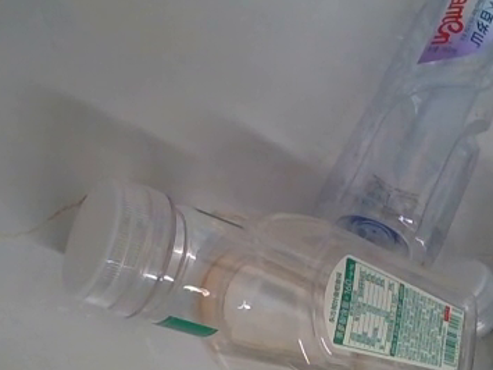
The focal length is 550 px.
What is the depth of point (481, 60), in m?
0.248
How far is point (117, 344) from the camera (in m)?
0.194
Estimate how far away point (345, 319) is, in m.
0.179
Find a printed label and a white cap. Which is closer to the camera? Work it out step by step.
Printed label: pixel (382, 316), depth ≈ 19.0 cm
White cap: pixel (120, 246), depth ≈ 15.1 cm
Comparison: 15.1 < 19.0
Closer to the camera: white cap
